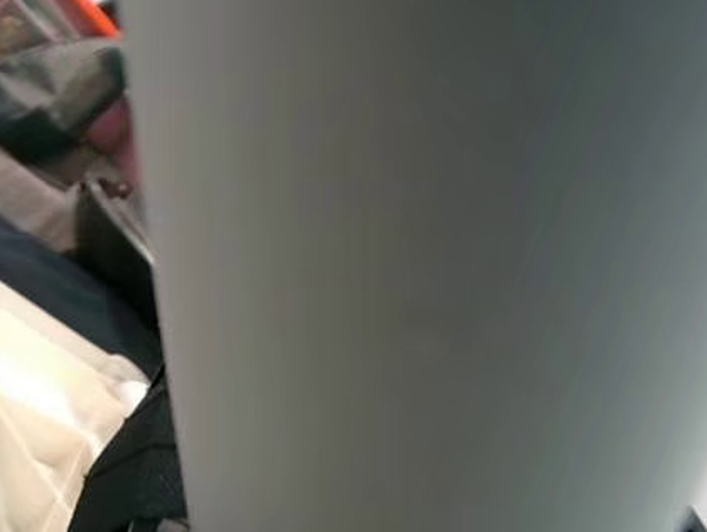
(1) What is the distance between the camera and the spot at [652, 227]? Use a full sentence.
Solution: The camera is separated from the spot at [652, 227] by 47 millimetres.
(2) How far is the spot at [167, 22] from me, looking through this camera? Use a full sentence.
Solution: From where the picture was taken, the spot at [167, 22] is about 48 millimetres away.
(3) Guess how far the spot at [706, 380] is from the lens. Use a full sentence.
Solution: The spot at [706, 380] lies at roughly 57 millimetres from the camera.
